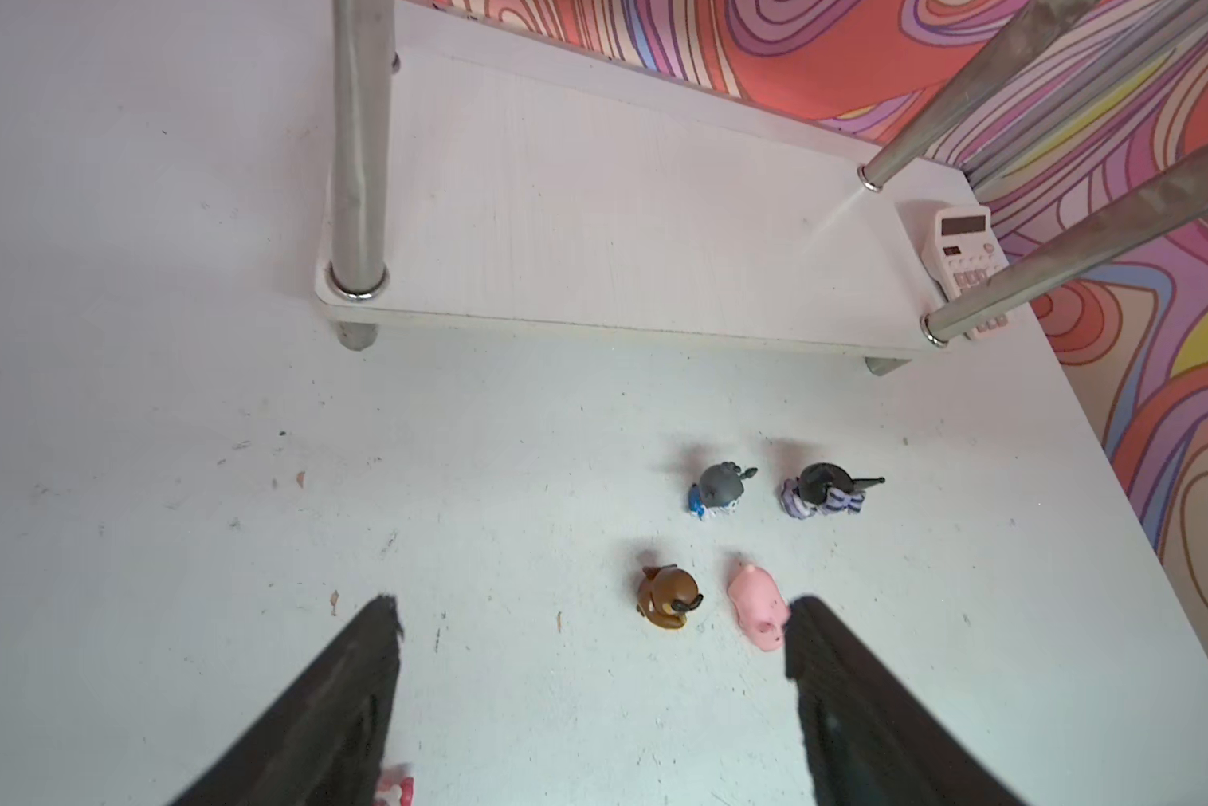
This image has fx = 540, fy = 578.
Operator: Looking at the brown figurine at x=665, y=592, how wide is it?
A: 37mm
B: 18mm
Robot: A
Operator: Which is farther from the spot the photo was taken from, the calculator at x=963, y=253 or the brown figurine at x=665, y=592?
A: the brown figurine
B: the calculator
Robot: B
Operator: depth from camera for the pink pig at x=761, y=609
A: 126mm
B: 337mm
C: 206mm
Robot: B
